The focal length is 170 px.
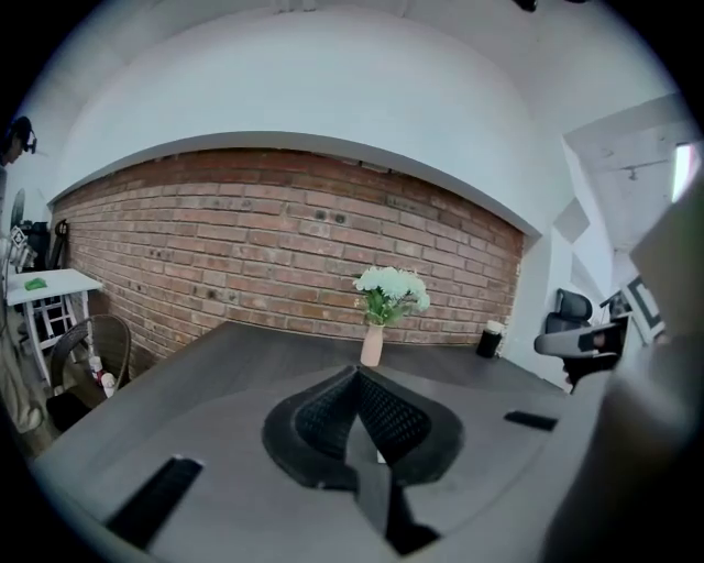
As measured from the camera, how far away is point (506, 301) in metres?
0.738

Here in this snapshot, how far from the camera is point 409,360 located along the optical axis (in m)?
0.518

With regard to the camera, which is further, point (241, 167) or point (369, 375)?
point (241, 167)

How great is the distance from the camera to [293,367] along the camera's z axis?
380 millimetres

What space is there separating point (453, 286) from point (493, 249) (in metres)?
0.324

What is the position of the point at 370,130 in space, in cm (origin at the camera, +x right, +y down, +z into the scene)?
(5.2, -48.7, 42.1)

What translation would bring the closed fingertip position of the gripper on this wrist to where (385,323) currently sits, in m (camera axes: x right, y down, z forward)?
(0.076, 0.058, 0.320)

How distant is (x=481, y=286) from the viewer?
694 millimetres

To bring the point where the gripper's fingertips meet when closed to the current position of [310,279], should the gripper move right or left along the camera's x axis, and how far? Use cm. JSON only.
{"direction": "left", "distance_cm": 16.1}

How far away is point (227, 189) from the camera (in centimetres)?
49.9

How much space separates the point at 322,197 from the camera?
55.7 cm

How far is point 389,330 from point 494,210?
724 millimetres

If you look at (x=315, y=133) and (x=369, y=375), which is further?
(x=315, y=133)

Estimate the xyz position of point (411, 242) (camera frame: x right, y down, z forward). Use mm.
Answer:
(227, -155, 621)

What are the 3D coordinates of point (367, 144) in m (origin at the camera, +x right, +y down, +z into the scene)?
(0.043, -0.426, 0.427)

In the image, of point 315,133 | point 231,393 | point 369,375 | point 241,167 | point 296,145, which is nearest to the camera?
point 369,375

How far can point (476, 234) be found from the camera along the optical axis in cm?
66.4

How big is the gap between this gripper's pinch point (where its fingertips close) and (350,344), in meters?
0.493

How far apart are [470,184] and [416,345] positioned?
0.669 meters

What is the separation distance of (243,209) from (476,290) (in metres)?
1.058

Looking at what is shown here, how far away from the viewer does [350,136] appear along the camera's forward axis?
0.417 m

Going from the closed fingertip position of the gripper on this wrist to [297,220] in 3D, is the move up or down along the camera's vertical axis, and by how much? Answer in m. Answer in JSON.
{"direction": "up", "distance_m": 0.272}

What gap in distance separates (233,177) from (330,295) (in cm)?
59.9

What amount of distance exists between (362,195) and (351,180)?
0.069 metres

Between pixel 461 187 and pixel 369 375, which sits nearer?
pixel 369 375

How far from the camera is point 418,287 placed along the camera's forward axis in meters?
0.369

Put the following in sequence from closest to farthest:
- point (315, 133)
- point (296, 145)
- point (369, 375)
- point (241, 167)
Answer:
point (369, 375) → point (315, 133) → point (296, 145) → point (241, 167)
